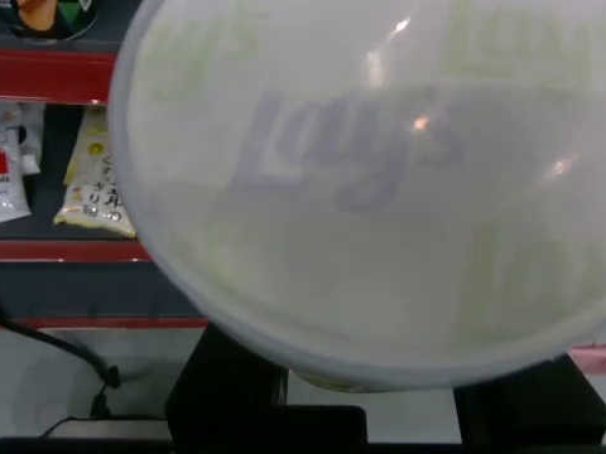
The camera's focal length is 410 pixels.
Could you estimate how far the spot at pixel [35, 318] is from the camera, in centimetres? ~104.6 centimetres
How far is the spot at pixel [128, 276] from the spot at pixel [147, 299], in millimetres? ~77 millimetres
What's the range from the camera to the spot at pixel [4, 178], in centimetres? ~70.4 centimetres
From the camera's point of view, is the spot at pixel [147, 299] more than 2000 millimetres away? No
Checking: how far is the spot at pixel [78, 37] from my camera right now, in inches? ~12.7 inches
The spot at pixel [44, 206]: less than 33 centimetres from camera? No
